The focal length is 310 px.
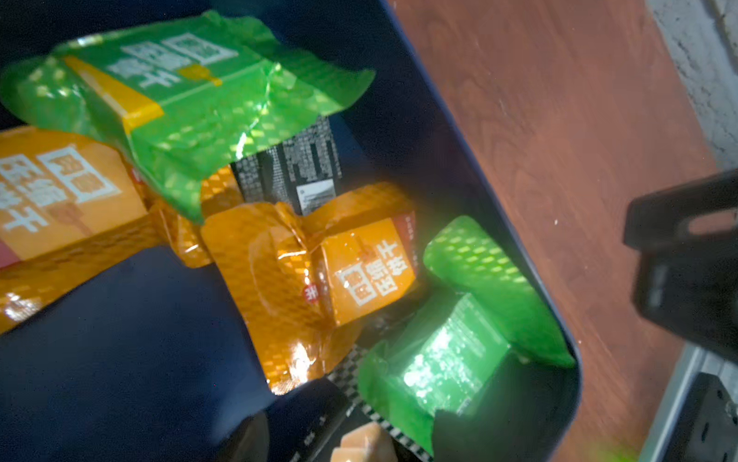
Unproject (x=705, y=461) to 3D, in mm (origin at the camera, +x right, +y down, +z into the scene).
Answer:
(258, 165, 244)

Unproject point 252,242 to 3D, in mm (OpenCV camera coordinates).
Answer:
(-40, 4, 104)

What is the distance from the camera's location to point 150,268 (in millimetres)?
107

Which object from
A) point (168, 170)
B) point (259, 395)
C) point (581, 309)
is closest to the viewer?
point (168, 170)

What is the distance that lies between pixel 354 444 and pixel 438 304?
0.060m

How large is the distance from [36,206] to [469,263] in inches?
5.26

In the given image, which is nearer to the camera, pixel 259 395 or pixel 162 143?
pixel 162 143

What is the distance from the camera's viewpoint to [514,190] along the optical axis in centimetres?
19.4

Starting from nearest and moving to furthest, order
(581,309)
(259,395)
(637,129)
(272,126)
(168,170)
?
1. (168,170)
2. (272,126)
3. (259,395)
4. (581,309)
5. (637,129)

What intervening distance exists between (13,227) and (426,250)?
125mm

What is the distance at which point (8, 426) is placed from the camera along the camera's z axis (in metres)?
0.088

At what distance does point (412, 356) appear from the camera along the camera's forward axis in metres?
0.112

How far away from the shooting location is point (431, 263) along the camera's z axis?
0.121 meters

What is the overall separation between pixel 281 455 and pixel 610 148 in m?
0.280

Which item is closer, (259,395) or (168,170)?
(168,170)

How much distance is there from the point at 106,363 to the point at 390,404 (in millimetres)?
100

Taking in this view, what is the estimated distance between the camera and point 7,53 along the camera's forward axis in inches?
3.69

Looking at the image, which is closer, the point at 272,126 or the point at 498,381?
the point at 272,126

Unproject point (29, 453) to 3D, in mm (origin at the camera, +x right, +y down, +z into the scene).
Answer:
(-107, 66, 89)

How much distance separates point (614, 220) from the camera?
237 millimetres

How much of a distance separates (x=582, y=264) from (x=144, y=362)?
0.252m

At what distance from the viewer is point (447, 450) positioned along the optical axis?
3.09 inches

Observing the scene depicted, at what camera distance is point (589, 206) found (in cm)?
22.5
